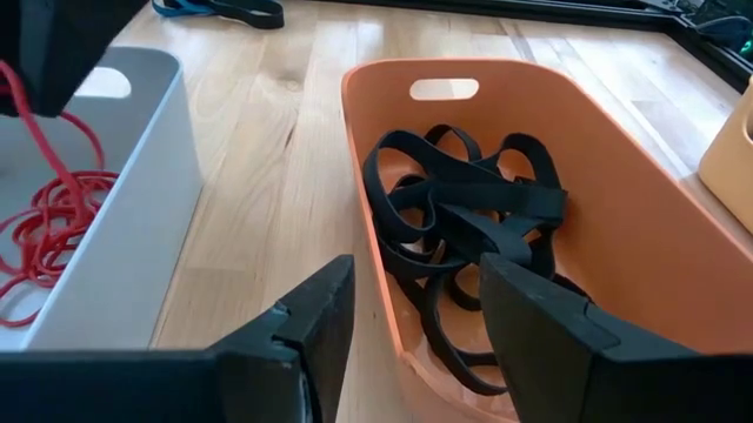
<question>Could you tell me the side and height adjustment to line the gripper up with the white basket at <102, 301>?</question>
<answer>That's 10.6 cm to the left and 2.1 cm down.</answer>
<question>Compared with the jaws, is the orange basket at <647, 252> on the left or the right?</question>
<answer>Right, judging by the image.</answer>
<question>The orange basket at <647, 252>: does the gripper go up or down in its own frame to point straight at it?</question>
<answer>To aim directly at the orange basket at <647, 252>, the end effector must shift, in its own frame, down.</answer>
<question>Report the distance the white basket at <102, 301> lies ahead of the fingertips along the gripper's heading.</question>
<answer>1.7 cm in the pointing direction.</answer>
